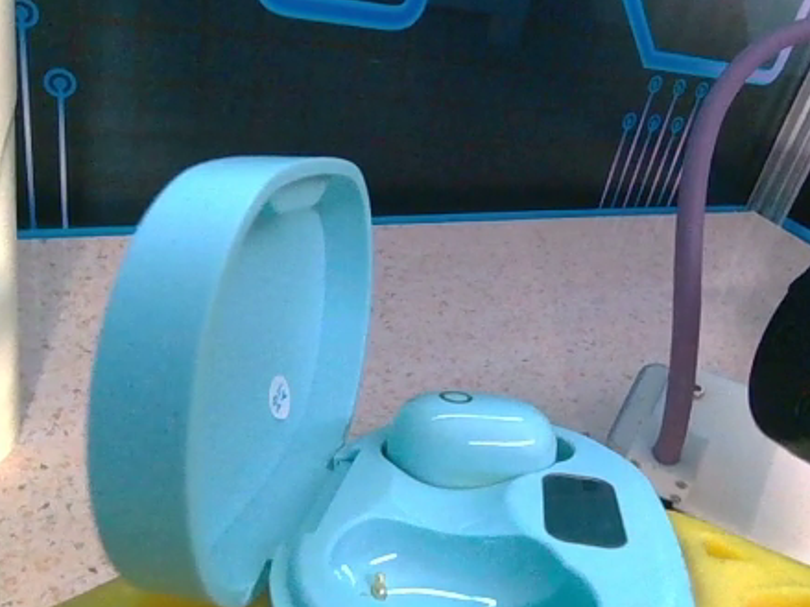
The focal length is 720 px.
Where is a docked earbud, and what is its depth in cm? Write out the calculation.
Pixel: (465, 436)
Edge pixels: (384, 440), (556, 440)
Apparent span = 556 - 384 = 172 px
True span ≈ 2.1 cm
Depth = focal length × true span / apparent span = 720 × 2.1 / 172 = 8.8 cm
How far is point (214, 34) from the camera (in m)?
0.47
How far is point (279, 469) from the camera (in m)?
0.08
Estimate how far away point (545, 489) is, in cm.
7.8
